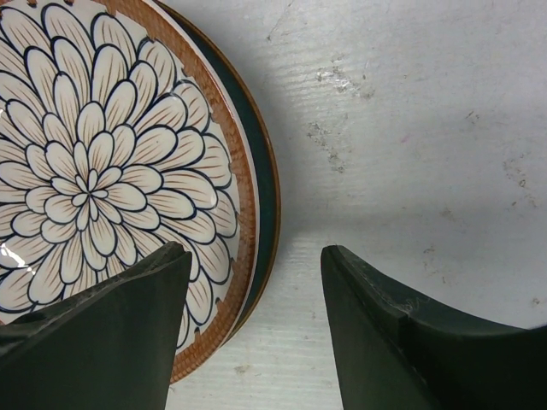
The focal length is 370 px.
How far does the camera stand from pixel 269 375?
0.230 m

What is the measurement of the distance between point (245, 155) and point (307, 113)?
0.065 metres

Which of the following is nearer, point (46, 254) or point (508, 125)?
point (508, 125)

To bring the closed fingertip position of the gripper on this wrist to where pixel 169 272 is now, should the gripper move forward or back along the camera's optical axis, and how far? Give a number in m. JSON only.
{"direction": "back", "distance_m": 0.031}

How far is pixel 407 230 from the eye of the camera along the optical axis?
0.625 ft

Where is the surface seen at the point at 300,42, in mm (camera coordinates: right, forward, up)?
(13, 182, 80)

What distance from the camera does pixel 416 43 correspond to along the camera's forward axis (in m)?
0.171

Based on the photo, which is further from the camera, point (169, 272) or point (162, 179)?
point (162, 179)

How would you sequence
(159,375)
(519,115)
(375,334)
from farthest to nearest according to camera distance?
(519,115) > (159,375) > (375,334)

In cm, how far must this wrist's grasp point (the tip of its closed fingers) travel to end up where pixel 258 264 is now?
0.7

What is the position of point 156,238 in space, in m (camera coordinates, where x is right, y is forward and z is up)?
(-0.060, 0.190, -0.017)

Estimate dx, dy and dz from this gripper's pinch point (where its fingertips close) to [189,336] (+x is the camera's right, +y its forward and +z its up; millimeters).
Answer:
(-32, 27, -45)

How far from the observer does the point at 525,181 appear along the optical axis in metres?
0.173

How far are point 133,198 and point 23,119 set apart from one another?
0.077 metres

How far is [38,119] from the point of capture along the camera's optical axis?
19.3cm

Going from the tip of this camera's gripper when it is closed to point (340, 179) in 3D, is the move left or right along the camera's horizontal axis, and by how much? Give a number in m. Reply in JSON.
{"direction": "right", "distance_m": 0.042}

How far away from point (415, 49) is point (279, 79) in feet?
0.213

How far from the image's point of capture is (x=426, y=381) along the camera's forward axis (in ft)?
0.201

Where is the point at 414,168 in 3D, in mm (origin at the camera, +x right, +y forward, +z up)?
(69, 183, 18)

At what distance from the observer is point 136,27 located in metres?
0.148

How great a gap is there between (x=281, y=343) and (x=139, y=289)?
0.486 ft

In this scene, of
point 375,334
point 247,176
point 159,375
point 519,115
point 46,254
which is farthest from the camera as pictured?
point 46,254

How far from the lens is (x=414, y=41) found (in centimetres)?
17.1

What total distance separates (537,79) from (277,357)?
0.641ft

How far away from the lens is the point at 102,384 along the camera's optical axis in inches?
2.73

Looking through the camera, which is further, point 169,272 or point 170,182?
point 170,182
